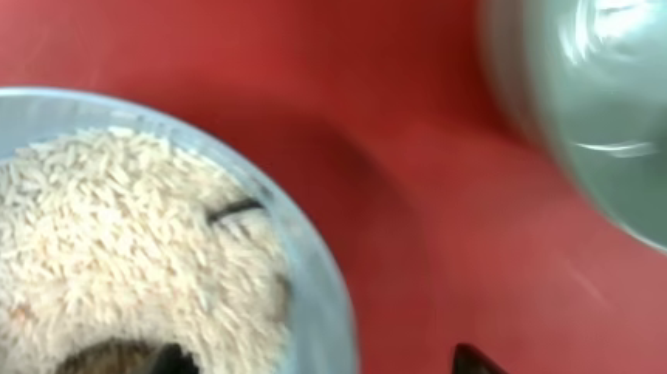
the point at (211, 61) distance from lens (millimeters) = 135
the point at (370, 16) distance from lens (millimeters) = 139
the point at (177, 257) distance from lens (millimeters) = 140
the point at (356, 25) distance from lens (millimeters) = 139
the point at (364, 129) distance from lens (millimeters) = 147
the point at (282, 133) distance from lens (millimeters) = 143
